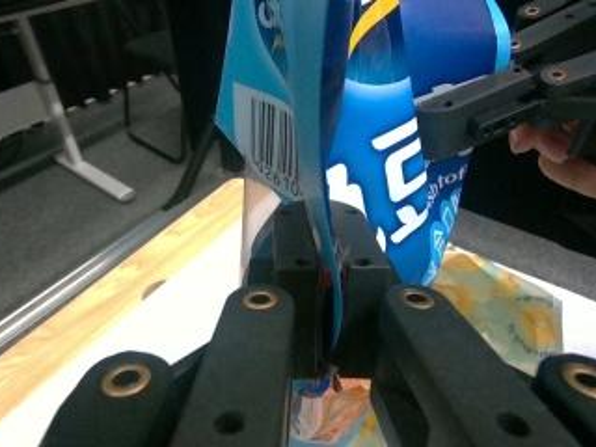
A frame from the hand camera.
farther from lens, the spot at column 66, row 360 or the spot at column 371, row 321: spot at column 66, row 360
the spot at column 343, row 241 distance from viewpoint (m): 0.09
closer to viewer the spot at column 69, row 166 vs the spot at column 30, row 239: spot at column 30, row 239
depth at the spot at column 21, row 269 (m): 1.29
the spot at column 371, row 321 ↔ the spot at column 21, row 269 distance (m): 1.54
the spot at column 13, row 81 z-depth (m): 1.73
Distance (the spot at column 69, row 166, the spot at column 66, row 360) (m): 1.52
